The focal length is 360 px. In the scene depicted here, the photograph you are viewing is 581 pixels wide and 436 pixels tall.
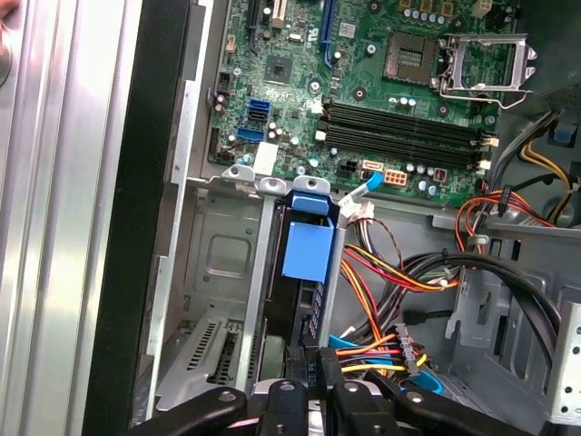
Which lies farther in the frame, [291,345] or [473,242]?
[473,242]

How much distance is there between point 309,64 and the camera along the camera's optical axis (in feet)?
0.992

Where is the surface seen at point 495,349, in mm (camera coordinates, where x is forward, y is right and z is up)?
(329, 189, -117)

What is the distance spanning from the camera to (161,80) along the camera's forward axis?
0.481 feet

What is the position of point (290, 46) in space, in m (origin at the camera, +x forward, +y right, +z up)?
(0.301, 0.000, 0.148)

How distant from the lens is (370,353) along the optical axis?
21.8 cm

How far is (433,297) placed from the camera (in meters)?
0.331

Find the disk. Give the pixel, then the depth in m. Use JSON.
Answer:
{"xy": [304, 273], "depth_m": 0.169}

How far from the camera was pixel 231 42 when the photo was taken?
11.63 inches

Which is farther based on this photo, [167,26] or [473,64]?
[473,64]

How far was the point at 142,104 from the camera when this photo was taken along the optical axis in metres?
0.147

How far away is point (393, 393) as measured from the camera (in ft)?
0.363

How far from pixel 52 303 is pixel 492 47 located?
0.448 meters

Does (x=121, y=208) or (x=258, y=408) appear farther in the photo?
(x=121, y=208)

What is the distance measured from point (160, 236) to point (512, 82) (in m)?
0.299

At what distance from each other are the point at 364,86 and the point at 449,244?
162 mm

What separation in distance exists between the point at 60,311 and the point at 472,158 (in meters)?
0.386

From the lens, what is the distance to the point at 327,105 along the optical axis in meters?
0.288
